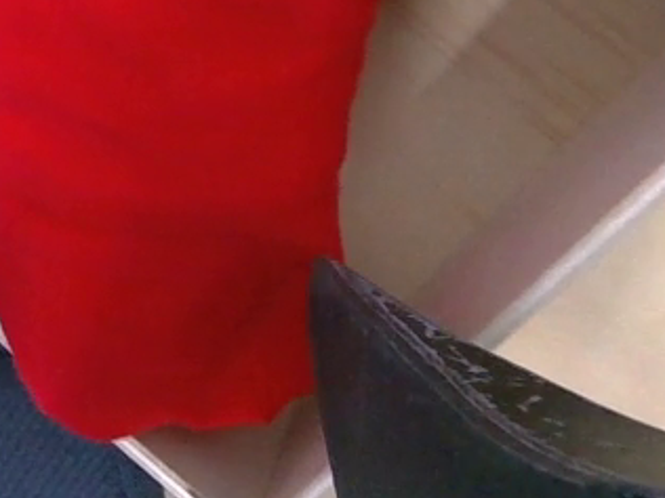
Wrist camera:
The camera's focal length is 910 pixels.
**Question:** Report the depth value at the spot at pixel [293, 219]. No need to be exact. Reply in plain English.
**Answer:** In this image, the depth of the spot at pixel [293, 219] is roughly 14 cm.

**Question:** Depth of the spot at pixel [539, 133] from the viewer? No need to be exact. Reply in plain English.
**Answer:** Judging by eye, the spot at pixel [539, 133] is 17 cm from the camera.

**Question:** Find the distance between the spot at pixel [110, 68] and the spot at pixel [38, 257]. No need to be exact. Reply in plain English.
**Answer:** A straight line from the spot at pixel [110, 68] to the spot at pixel [38, 257] would be 3 cm long.

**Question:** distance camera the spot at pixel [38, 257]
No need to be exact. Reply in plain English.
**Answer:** Seen from the camera, the spot at pixel [38, 257] lies at a depth of 14 cm.

